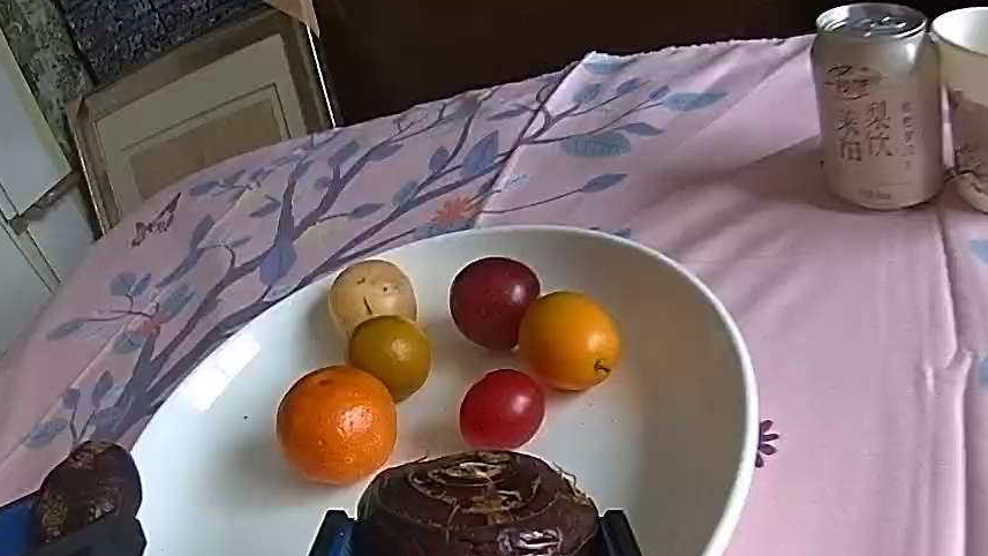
Prompt: To tow the white oval plate at pixel (x=662, y=442) toward the nearer side edge of the picture, do you pull it left?
Response: No

Prompt: Sweeping your eyes across this photo in one direction, from which side, left or right, should you start so that the red fruit at pixel (x=489, y=297) is seen before the large orange at pixel (x=336, y=421)?
Response: Right

Prompt: Someone named the side of the red fruit at pixel (x=489, y=297) that the large orange at pixel (x=336, y=421) is on and got it right. Which side did they name, left or right?
Response: Left

